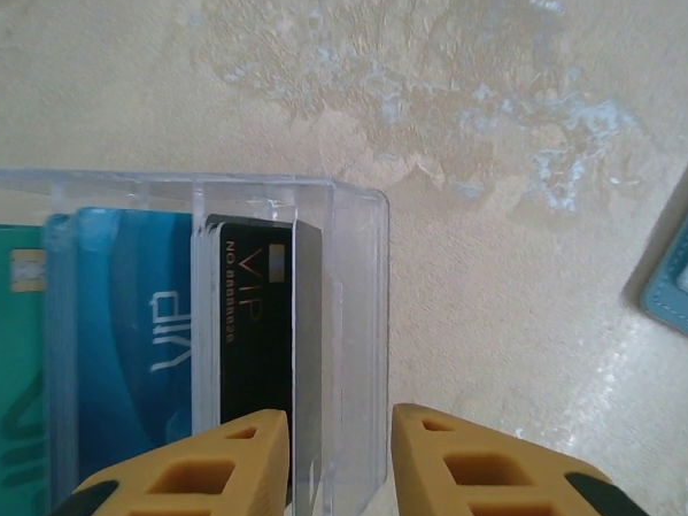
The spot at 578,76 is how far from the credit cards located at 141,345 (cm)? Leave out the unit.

16.5

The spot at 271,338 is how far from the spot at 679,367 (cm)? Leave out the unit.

14.4

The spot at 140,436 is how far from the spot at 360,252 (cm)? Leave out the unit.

8.9

